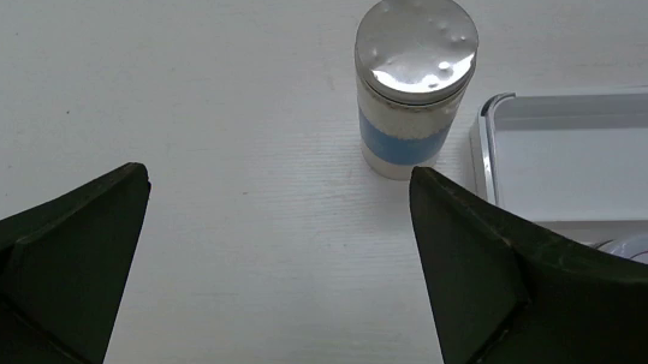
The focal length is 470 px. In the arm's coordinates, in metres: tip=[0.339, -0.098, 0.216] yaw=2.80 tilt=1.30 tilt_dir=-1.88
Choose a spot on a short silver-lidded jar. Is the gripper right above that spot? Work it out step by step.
Short silver-lidded jar: at (417, 40)
Spot straight below the gripper: (321, 262)
Error right in the picture: about 0.057 m
Error up in the picture: about 0.081 m
Picture right, in the arm's axes = (cos(yaw), sin(yaw)) = (cos(2.80), sin(2.80)) = (-0.942, 0.335)
Picture up, in the arm's axes = (-sin(yaw), cos(yaw)) = (-0.335, -0.942)
Move = error right * picture right + error up * picture up = 0.057 * (-0.942, 0.335) + 0.081 * (-0.335, -0.942) = (-0.081, -0.057) m
Target = tip + move = (0.339, -0.098) + (-0.081, -0.057) = (0.258, -0.155) m
Distance to move = sqrt((-0.081)^2 + (-0.057)^2) = 0.099 m
Lined up (within 0.02 m)? 0.099 >= 0.02, so no
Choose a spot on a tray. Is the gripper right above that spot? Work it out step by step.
Tray: at (588, 163)
Spot straight below the gripper: (321, 262)
Error right in the picture: about 0.188 m
Error up in the picture: about 0.062 m
Picture right, in the arm's axes = (cos(yaw), sin(yaw)) = (cos(2.80), sin(2.80)) = (-0.942, 0.335)
Picture up, in the arm's axes = (-sin(yaw), cos(yaw)) = (-0.335, -0.942)
Move = error right * picture right + error up * picture up = 0.188 * (-0.942, 0.335) + 0.062 * (-0.335, -0.942) = (-0.198, 0.005) m
Target = tip + move = (0.339, -0.098) + (-0.198, 0.005) = (0.141, -0.093) m
Distance to move = sqrt((-0.198)^2 + 0.005^2) = 0.198 m
Lined up (within 0.02 m)? 0.198 >= 0.02, so no
